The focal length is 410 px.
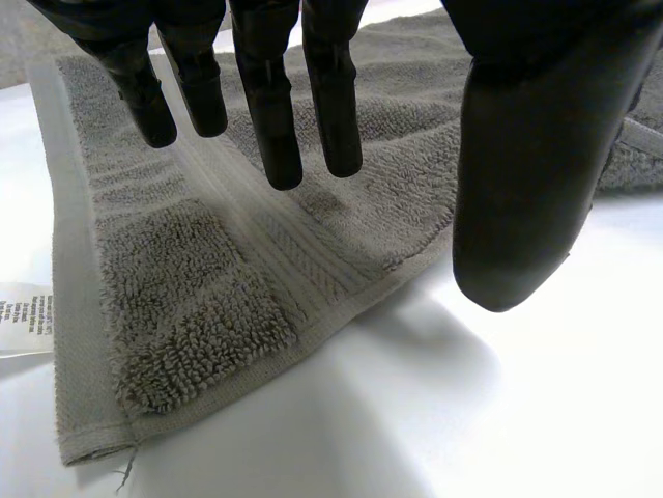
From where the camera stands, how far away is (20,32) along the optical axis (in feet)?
1.863

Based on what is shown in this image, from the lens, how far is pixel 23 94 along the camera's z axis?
0.502 meters
